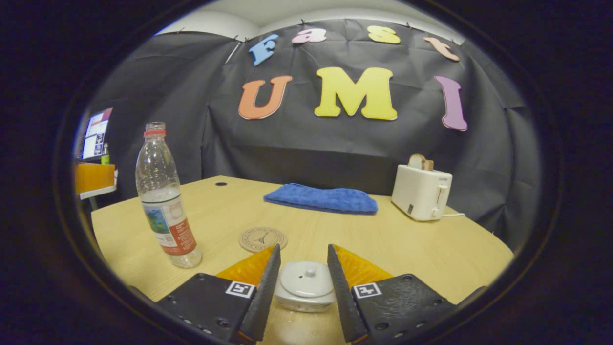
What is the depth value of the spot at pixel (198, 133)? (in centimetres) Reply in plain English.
In this image, the depth of the spot at pixel (198, 133) is roughly 88.3 centimetres.
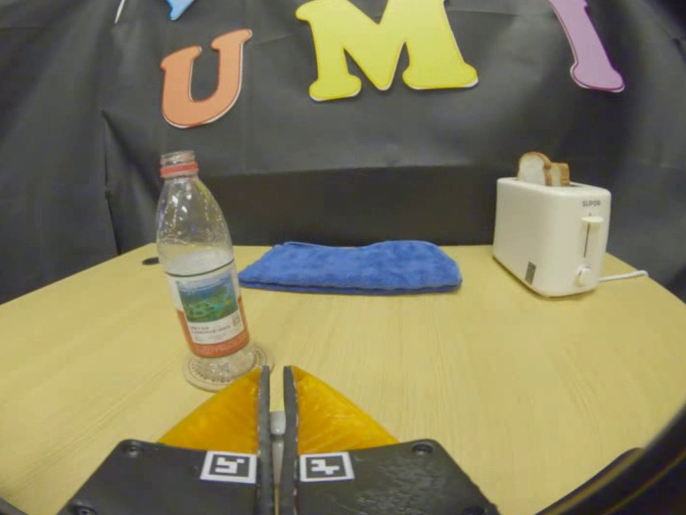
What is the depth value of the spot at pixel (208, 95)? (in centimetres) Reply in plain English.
In this image, the depth of the spot at pixel (208, 95) is roughly 73.3 centimetres.
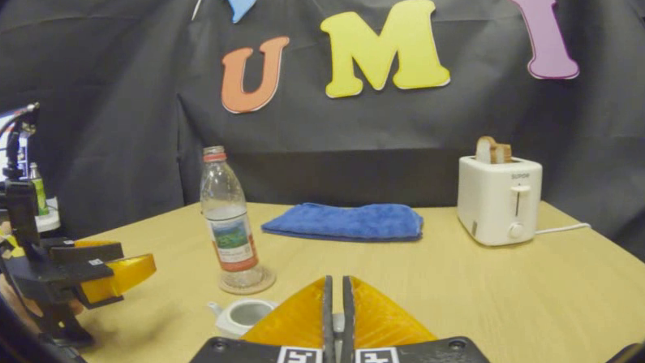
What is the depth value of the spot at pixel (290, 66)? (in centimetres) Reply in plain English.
In this image, the depth of the spot at pixel (290, 66) is roughly 84.1 centimetres.
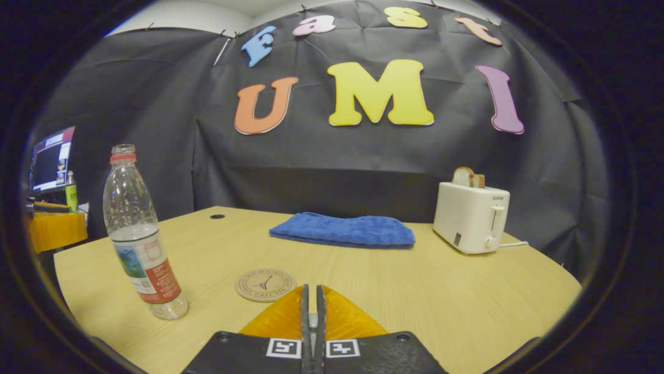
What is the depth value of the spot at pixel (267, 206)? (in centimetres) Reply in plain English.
In this image, the depth of the spot at pixel (267, 206) is roughly 86.0 centimetres.
